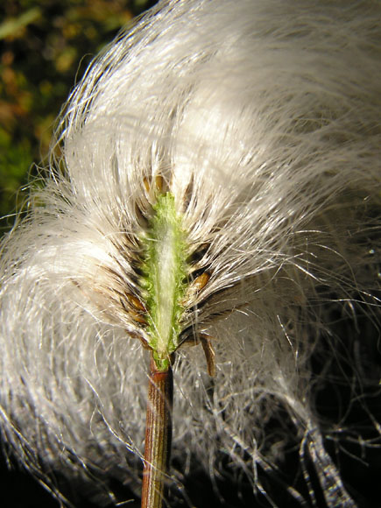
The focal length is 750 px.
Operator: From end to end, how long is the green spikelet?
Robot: 1.1 cm
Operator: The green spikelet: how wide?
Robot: 0.3 cm
